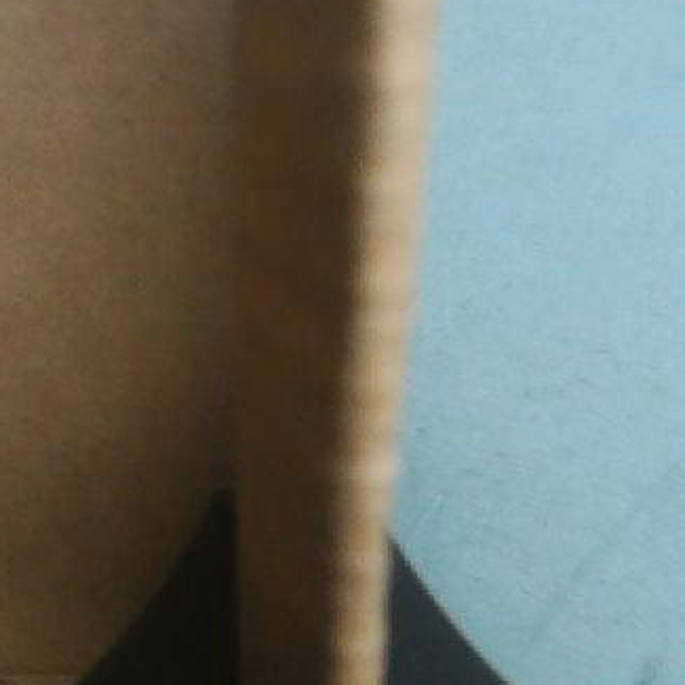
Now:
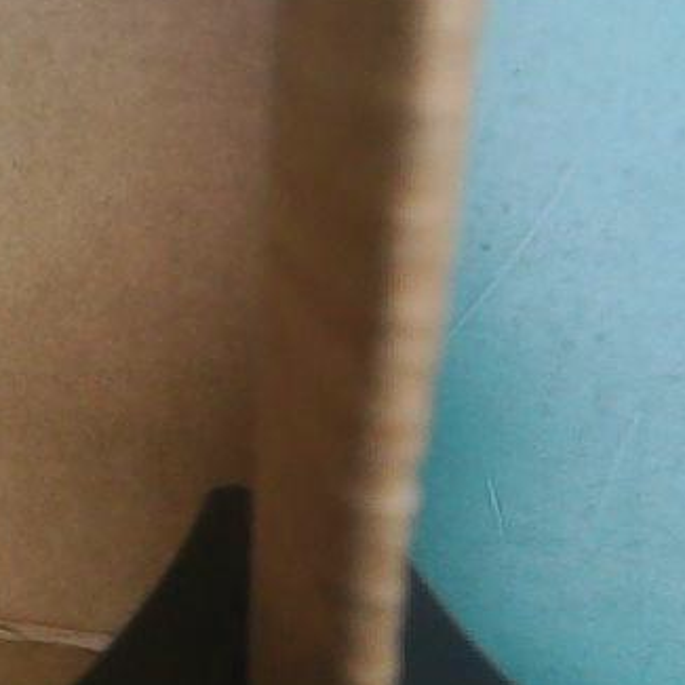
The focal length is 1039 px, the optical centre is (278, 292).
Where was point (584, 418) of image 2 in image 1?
[399, 492]
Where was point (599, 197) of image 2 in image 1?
[439, 321]
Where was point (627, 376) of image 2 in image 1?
[436, 464]
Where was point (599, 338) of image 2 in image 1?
[421, 430]
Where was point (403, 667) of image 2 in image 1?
on the gripper
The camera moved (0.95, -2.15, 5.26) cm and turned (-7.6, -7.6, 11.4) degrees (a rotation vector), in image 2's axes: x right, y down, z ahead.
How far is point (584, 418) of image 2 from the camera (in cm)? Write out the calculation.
Match in image 1: (399, 492)
Lens distortion: small
Corrected for the turn = (399, 492) rotated by (7.6, 7.6, -11.4) degrees = (562, 314)
Parallax in y = 314 - 418 = -104 px
Pixels from centre = 314 - 292 = 22 px
Depth = (focal length × move down - pixels from centre × move ahead) / parallax = (1039 × (-2.15) - 22 × 5.26) / (-104) = (-2233.85 - 115.72) / (-104) = -2349.57 / (-104) = 22.6 cm
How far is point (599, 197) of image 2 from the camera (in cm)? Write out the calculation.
Match in image 1: (439, 321)
Lens distortion: small
Corrected for the turn = (439, 321) rotated by (7.6, 7.6, -11.4) degrees = (574, 134)
Parallax in y = 134 - 197 = -63 px
Pixels from centre = 134 - 292 = -158 px
Depth = (focal length × move down - pixels from centre × move ahead) / parallax = (1039 × (-2.15) - (-158) × 5.26) / (-63) = (-2233.85 - (-831.08)) / (-63) = -1402.77 / (-63) = 22.3 cm
